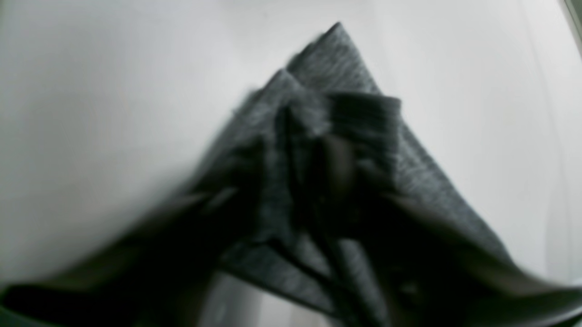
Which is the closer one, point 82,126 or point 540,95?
point 82,126

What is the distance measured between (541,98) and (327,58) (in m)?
0.293

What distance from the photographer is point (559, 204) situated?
295mm

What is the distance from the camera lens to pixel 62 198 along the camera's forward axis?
91 millimetres

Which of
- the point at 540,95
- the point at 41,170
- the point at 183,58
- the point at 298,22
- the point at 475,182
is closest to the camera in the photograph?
the point at 41,170

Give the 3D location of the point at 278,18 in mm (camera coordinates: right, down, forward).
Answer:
(-9, -79, 131)

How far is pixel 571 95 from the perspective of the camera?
0.308m

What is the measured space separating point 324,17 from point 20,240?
6.72 inches

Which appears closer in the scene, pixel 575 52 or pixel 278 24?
pixel 278 24

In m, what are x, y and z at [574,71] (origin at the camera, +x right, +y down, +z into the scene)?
(0.366, -0.124, 0.315)

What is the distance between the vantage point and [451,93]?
0.196 metres

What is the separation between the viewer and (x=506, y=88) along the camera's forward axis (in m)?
0.234

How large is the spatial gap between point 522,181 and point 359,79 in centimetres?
23.5

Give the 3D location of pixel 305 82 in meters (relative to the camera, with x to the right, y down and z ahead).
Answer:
(0.005, -0.042, 0.124)

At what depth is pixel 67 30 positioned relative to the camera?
93 millimetres

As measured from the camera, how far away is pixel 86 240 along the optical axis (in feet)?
0.307

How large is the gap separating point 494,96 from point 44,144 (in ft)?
1.026

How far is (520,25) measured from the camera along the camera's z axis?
245 millimetres

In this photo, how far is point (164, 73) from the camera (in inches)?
4.21

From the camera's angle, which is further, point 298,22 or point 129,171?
point 298,22

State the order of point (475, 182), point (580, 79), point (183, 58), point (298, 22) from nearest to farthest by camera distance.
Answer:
point (183, 58) < point (298, 22) < point (475, 182) < point (580, 79)

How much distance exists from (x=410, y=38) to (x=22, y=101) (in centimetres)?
21.2

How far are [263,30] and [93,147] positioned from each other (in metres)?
0.094
